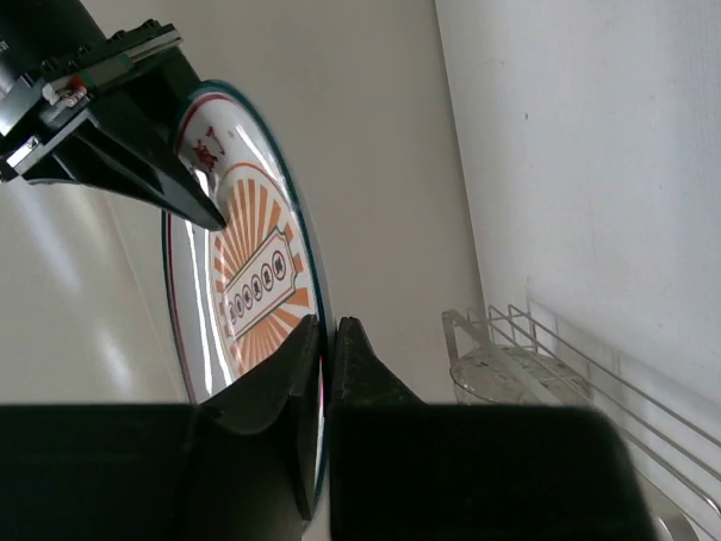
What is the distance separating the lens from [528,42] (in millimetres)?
475

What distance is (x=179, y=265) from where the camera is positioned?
0.944 feet

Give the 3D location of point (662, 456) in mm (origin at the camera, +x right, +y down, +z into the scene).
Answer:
(272, 168, 423)

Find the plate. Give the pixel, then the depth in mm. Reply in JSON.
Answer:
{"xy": [246, 280], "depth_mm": 221}

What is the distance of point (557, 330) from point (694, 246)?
24.6 centimetres

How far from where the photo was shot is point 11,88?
0.665 feet

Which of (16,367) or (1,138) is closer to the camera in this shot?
(1,138)

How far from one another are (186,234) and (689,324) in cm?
36.7

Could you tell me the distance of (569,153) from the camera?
1.494 feet

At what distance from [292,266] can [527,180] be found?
0.440 meters

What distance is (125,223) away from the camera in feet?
2.186

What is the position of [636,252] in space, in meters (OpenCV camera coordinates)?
(0.232, -0.016, 0.395)

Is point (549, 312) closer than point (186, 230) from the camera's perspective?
No

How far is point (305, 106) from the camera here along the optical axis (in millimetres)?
680

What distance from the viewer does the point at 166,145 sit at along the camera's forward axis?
218mm

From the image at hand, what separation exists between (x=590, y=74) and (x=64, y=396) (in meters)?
0.811

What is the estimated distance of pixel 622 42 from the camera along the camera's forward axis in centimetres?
35.5

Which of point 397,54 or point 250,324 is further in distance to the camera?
point 397,54

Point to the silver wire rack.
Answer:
(536, 341)
